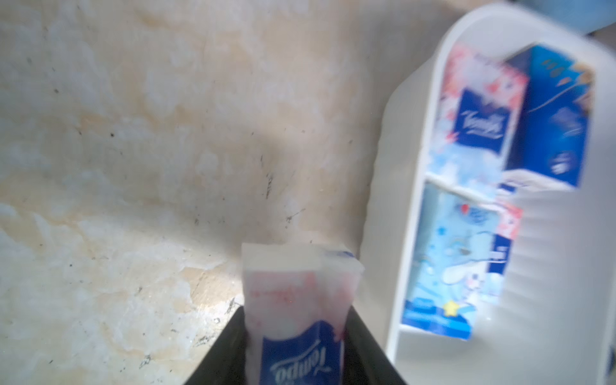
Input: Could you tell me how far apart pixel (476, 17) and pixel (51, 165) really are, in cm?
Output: 25.5 centimetres
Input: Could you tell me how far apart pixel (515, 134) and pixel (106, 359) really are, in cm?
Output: 28.7 centimetres
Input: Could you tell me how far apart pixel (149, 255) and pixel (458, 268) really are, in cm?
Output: 18.7 centimetres
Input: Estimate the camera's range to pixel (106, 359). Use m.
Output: 0.139 metres
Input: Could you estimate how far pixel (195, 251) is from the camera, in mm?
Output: 148 millimetres
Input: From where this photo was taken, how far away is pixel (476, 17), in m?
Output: 0.112 metres
